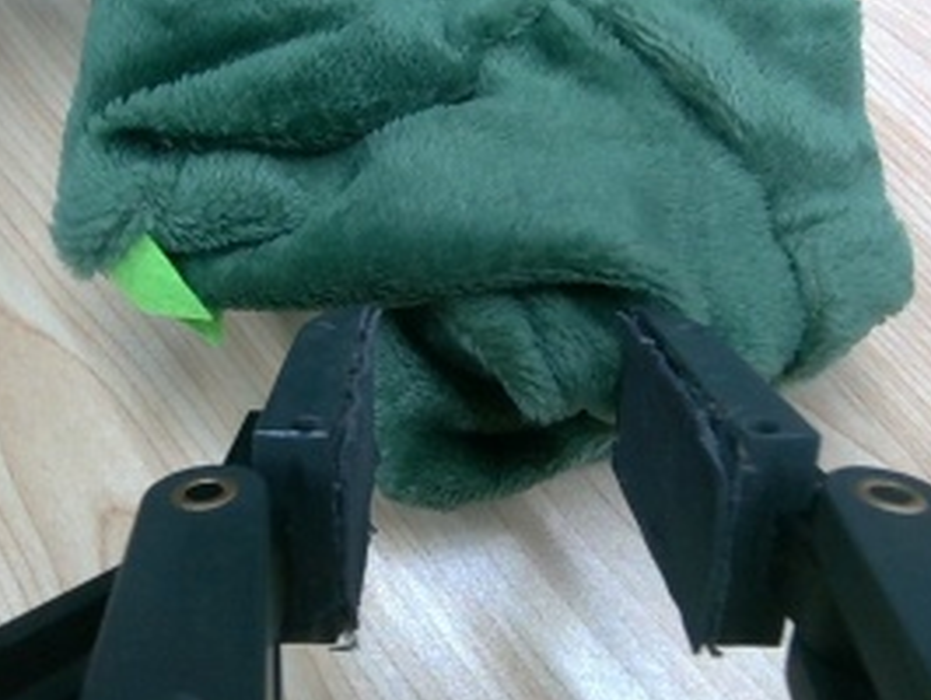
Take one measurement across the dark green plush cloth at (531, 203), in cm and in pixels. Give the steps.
Real span ≈ 13.8 cm
Opposite edges: (61, 203), (883, 203)
Span in the image = 883 - 61 = 822 px
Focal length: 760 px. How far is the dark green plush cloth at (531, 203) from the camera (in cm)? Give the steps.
Depth = focal length * real span / span in the image = 760 * 13.8 / 822 = 12.8 cm
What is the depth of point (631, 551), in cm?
14.2
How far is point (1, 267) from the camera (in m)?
0.165
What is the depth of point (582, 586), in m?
0.138
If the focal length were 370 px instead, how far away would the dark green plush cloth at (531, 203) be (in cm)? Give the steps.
Depth = focal length * real span / span in the image = 370 * 13.8 / 822 = 6.2 cm
